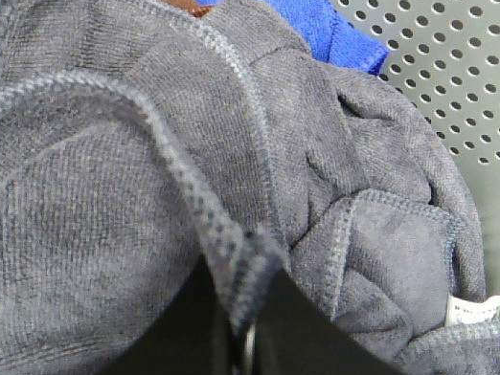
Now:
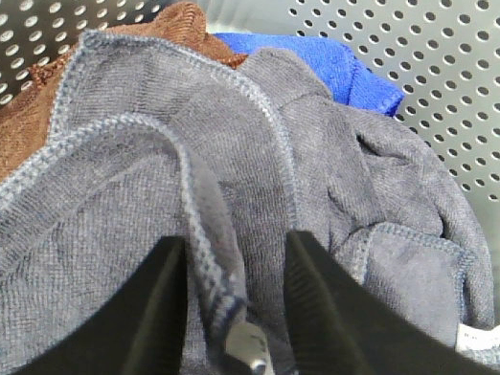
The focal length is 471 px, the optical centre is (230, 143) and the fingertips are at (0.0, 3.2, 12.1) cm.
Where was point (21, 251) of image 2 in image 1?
out of view
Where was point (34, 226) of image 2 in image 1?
out of view
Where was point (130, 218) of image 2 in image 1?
[72, 192]
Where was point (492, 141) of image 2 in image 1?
[484, 98]
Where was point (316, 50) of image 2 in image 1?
[292, 3]
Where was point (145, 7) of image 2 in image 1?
out of view
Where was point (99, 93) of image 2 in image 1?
[34, 44]
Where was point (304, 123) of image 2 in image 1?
[278, 81]
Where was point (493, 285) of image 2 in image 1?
[483, 254]
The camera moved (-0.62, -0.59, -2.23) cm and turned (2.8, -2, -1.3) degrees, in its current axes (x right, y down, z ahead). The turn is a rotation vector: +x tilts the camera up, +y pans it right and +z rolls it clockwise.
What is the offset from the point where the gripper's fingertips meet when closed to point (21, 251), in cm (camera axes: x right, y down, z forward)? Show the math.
Same point in image 1: out of view, so can't triangulate
Estimated depth ≈ 15.7 cm
Right of the camera = (x - centre x) × depth / focal length = (21 - 230) × 15.7 / 471 = -7.0 cm
Down from the camera = (y - centre y) × depth / focal length = (251 - 143) × 15.7 / 471 = 3.6 cm
Offset = (right, down, depth) - fingertips = (-7.0, 3.6, 15.7) - (0.0, 3.2, 12.1) = (-7.0, 0.4, 3.6) cm
Is that point where the fingertips would close? no
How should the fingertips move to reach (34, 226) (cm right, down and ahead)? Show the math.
Same point in image 1: out of view, so can't triangulate
Estimated depth ≈ 15.9 cm
Right of the camera = (x - centre x) × depth / focal length = (34 - 230) × 15.9 / 471 = -6.6 cm
Down from the camera = (y - centre y) × depth / focal length = (226 - 143) × 15.9 / 471 = 2.8 cm
Offset = (right, down, depth) - fingertips = (-6.6, 2.8, 15.9) - (0.0, 3.2, 12.1) = (-6.6, -0.4, 3.8) cm
Is that point where the fingertips would close? no
